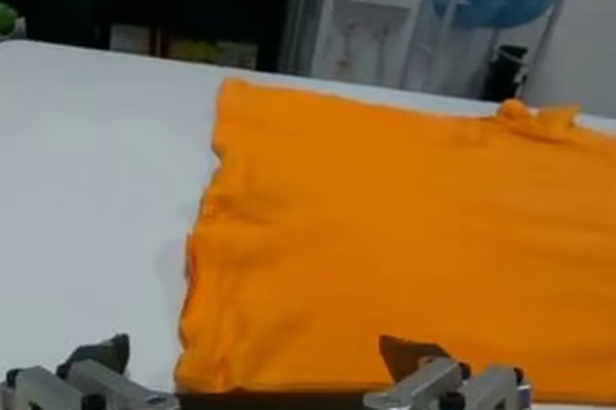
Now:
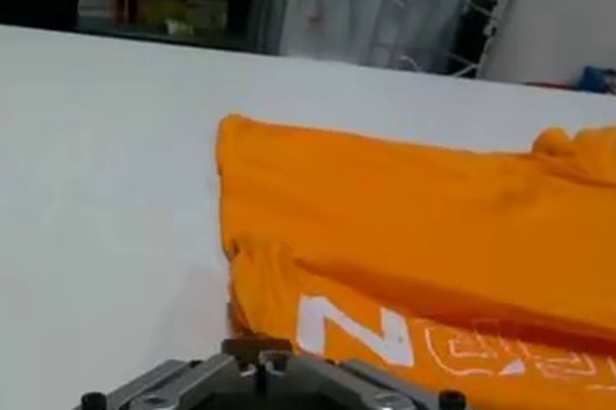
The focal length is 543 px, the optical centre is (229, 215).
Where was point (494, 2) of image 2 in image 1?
[524, 50]
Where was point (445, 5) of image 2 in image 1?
[474, 53]
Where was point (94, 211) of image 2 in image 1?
[99, 199]
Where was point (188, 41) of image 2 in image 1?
hidden
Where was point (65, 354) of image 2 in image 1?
[50, 326]
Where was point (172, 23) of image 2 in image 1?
hidden
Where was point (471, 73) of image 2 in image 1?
hidden
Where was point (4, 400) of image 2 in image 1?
out of view
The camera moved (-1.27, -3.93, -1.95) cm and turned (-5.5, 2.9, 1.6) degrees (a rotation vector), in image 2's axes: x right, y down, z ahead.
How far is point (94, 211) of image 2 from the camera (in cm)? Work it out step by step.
In image 1: (99, 199)
Lens distortion: small
Corrected for the turn = (99, 199) rotated by (5.5, -2.9, -1.6) degrees = (67, 150)
Disparity in y = 150 - 211 = -61 px
Pixels from centre = 150 - 215 = -65 px
Depth = (focal length · move down - pixels from centre · move ahead) / disparity = (543 · (-3.93) - (-65) · (-1.95)) / (-61) = (-2133.99 - 126.75) / (-61) = -2260.74 / (-61) = 37.1 cm
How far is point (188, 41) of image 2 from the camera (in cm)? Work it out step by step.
In image 1: hidden, so can't triangulate
Depth ≈ 173.8 cm
